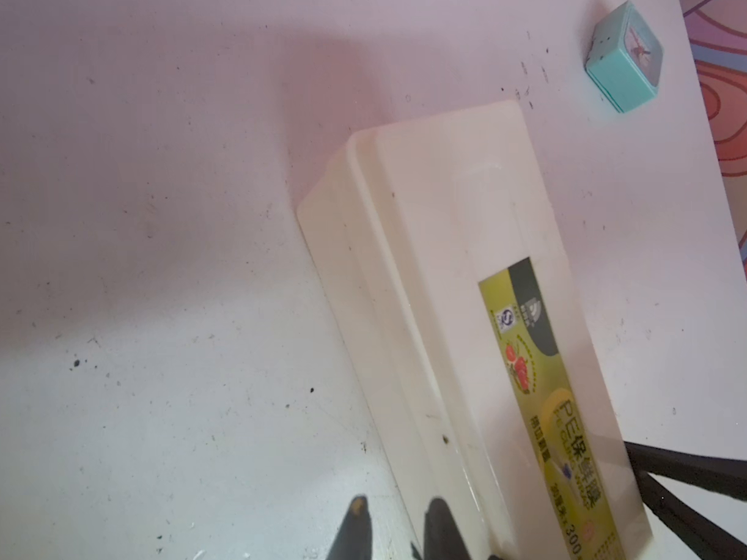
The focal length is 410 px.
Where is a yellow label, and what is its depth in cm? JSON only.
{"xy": [511, 293], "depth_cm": 17.0}
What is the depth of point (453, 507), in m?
0.177
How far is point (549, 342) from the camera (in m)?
0.179
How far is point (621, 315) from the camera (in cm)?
33.9
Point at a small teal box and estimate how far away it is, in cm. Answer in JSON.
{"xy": [625, 56], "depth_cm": 33.1}
